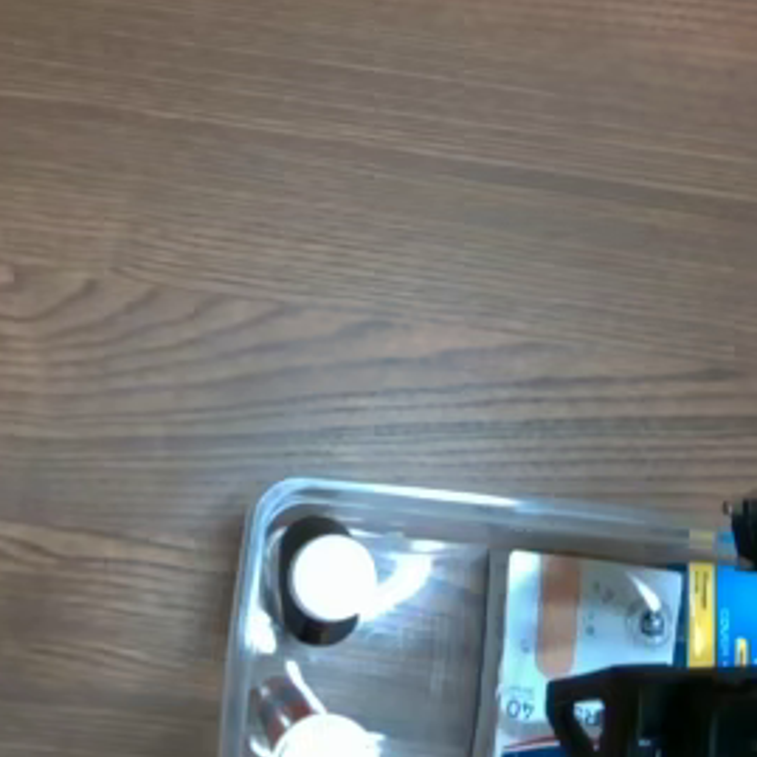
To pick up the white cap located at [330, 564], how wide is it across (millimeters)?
30

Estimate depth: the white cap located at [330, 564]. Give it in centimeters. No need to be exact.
32

